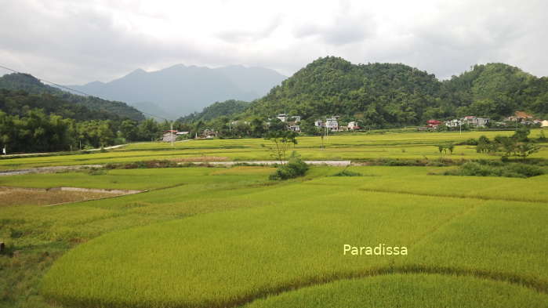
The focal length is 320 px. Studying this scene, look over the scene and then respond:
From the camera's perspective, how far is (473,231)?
26.4 ft

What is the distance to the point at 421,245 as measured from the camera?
7.24m

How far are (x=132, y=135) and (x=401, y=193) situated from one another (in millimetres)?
75767

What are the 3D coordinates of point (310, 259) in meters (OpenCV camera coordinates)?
(0.76, 2.17, 6.66)

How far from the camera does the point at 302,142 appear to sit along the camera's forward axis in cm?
5147

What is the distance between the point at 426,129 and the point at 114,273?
72.0m

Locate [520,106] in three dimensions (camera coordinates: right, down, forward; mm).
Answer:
(57495, -11134, 74875)

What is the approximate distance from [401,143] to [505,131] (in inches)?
1091

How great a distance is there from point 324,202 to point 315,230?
12.0 ft

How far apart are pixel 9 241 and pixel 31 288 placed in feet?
12.0

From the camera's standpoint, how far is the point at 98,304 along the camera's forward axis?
5.33 metres

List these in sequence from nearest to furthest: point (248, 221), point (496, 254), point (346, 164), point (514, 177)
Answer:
point (496, 254) → point (248, 221) → point (514, 177) → point (346, 164)

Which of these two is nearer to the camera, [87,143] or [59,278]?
[59,278]

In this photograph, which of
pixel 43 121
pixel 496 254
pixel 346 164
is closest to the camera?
pixel 496 254

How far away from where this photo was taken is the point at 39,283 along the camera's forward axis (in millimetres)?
6191

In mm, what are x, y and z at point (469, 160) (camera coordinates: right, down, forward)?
(14919, 479, 24578)

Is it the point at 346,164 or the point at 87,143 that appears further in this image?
the point at 87,143

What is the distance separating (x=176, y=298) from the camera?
17.1ft

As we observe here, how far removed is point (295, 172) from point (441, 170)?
370 inches

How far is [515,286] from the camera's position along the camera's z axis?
5301 mm

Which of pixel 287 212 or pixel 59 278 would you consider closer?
pixel 59 278

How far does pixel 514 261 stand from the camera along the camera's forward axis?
6188 millimetres

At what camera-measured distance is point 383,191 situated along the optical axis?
14273 millimetres
